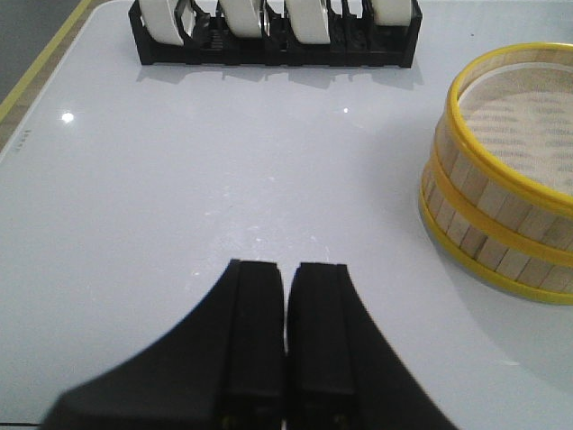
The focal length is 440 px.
Tell me the distance from the camera to the spot at <434, 210>. -> Approximately 0.435 meters.
does the camera sit more than 0.27 meters from the spot at <113, 193> -> Yes.
If I'm looking through this camera, how far away is the spot at <279, 43>? -> Approximately 0.643 meters.
Would you say the spot at <406, 182> sits under 0.4 meters away from the camera? -> No.
For this image, determine the depth of the spot at <496, 329>. -> Approximately 0.383 meters.
depth from camera for the spot at <293, 401> -> Approximately 0.081 meters.
